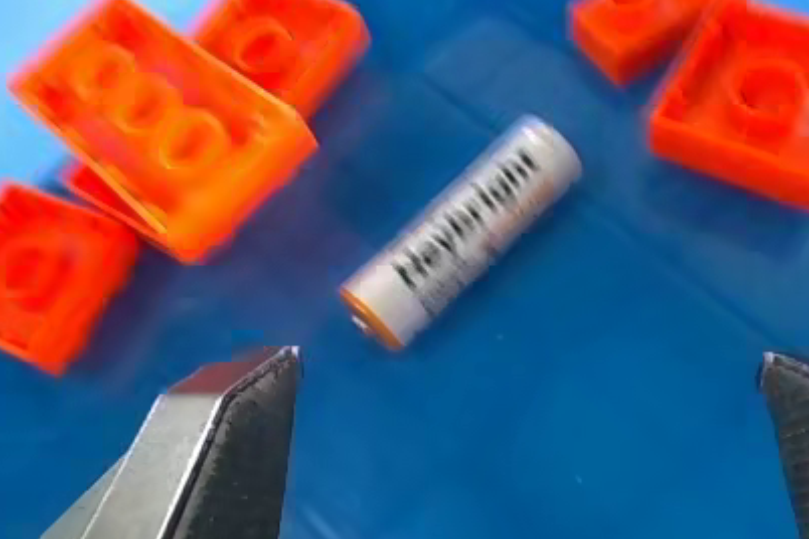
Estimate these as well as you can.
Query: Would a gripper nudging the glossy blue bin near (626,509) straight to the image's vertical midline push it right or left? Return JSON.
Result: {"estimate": "left"}
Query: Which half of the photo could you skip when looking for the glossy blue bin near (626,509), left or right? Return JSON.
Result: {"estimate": "left"}
